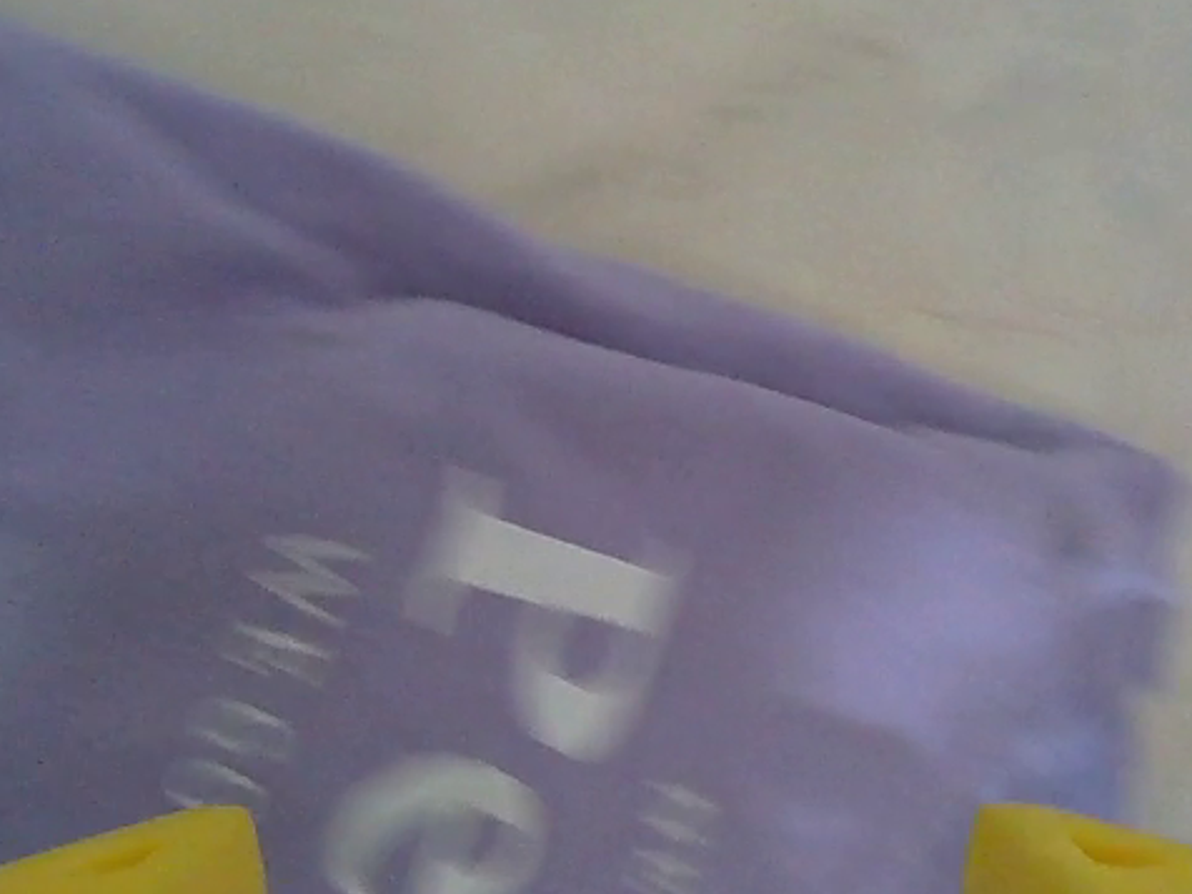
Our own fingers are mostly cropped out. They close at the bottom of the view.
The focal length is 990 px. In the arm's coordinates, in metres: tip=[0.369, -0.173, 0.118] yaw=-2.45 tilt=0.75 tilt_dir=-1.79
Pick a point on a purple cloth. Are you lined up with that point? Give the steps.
Purple cloth: at (271, 351)
Spot straight below the gripper: (335, 708)
Offset right in the image ~ -0.008 m
Offset up in the image ~ 0.055 m
Image right, in the arm's axes = (cos(yaw), sin(yaw)) = (cos(-2.45), sin(-2.45)) = (-0.770, -0.638)
Image up, in the arm's axes = (-sin(yaw), cos(yaw)) = (0.638, -0.770)
Move = offset right * image right + offset up * image up = -0.008 * (-0.770, -0.638) + 0.055 * (0.638, -0.770) = (0.041, -0.037) m
New position = tip + move = (0.369, -0.173) + (0.041, -0.037) = (0.410, -0.210) m
Length of the move = sqrt(0.041**2 + (-0.037)**2) = 0.055 m
Lined up (within 0.02 m)? 0.055 >= 0.02, so no
